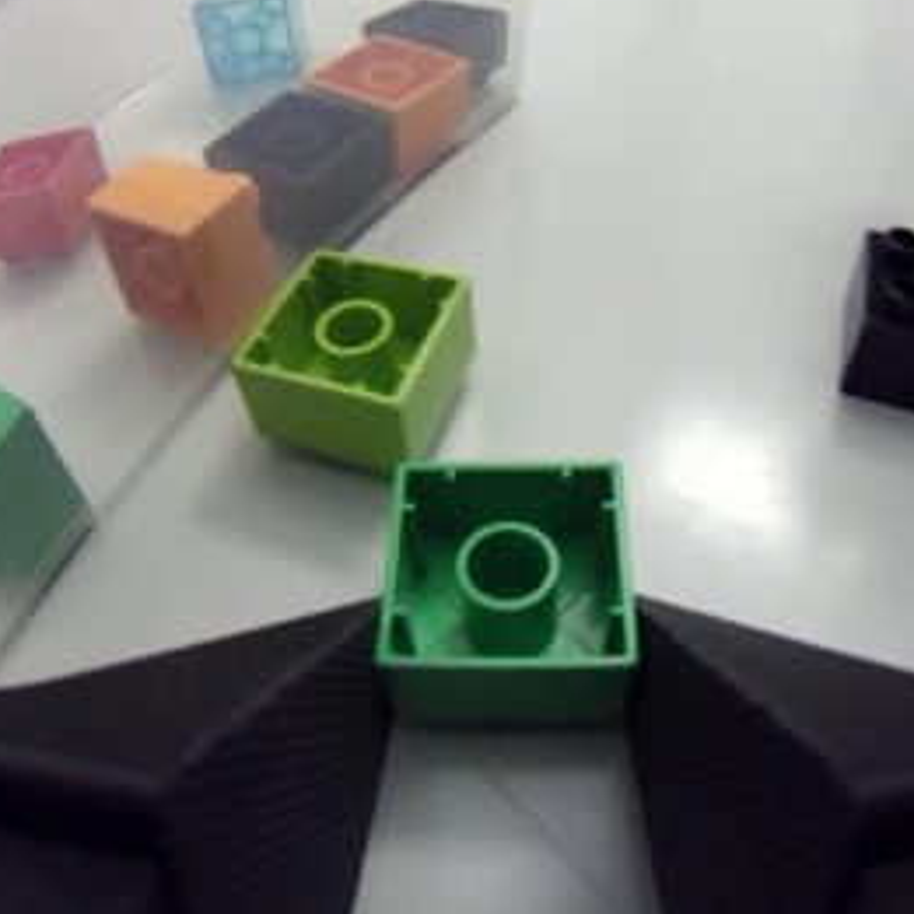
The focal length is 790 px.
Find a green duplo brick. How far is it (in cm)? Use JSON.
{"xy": [506, 625], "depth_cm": 10.0}
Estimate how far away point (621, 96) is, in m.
0.228
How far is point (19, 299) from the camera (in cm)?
9.7
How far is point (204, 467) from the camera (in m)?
0.139
